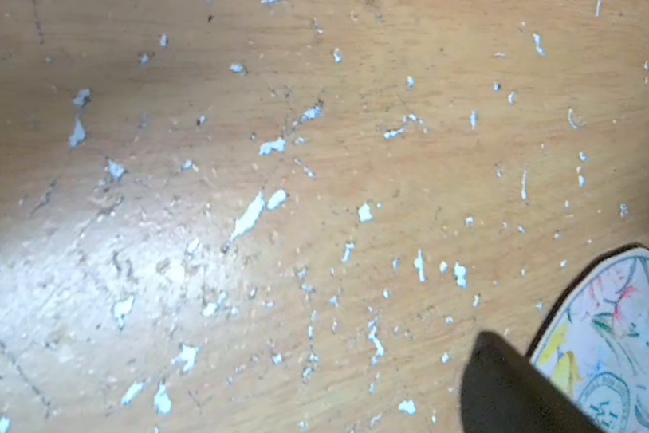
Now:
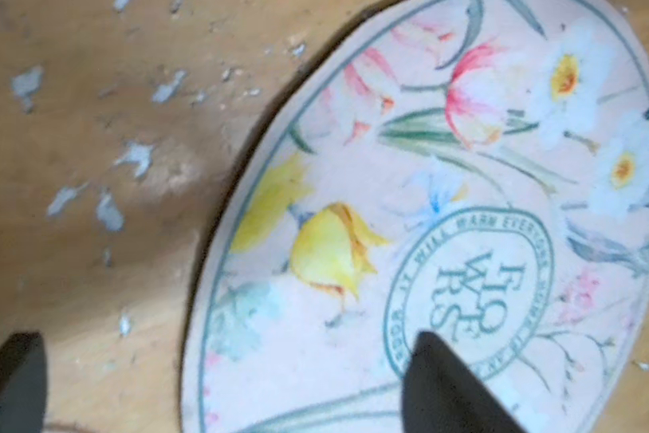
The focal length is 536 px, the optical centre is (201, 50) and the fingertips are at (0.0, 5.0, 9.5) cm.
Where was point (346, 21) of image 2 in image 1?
[334, 250]
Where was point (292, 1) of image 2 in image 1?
[301, 239]
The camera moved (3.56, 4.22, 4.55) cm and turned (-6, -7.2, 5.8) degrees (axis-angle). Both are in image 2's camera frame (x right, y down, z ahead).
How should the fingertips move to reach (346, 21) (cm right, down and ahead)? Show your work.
Same point in image 1: (334, 250)
Lens distortion: small, but non-square pixels can throw off triangulation
Depth ≈ 12.2 cm
Right of the camera = (x − centre x) × depth ÷ focal length = (346 − 201) × 12.2 ÷ 536 = 3.3 cm
Down from the camera = (y − centre y) × depth ÷ focal length = (21 − 50) × 12.2 ÷ 536 = -0.7 cm
Offset = (right, down, depth) − fingertips = (3.3, -0.7, 12.2) − (0.0, 5.0, 9.5) = (3.3, -5.7, 2.7) cm
Between the fingers? no
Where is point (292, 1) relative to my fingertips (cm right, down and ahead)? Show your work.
Same point in image 1: (301, 239)
Lens distortion: small, but non-square pixels can throw off triangulation
Depth ≈ 11.6 cm
Right of the camera = (x − centre x) × depth ÷ focal length = (292 − 201) × 11.6 ÷ 536 = 2.0 cm
Down from the camera = (y − centre y) × depth ÷ focal length = (1 − 50) × 11.6 ÷ 536 = -1.1 cm
Offset = (right, down, depth) − fingertips = (2.0, -1.1, 11.6) − (0.0, 5.0, 9.5) = (2.0, -6.1, 2.1) cm
Between the fingers? no
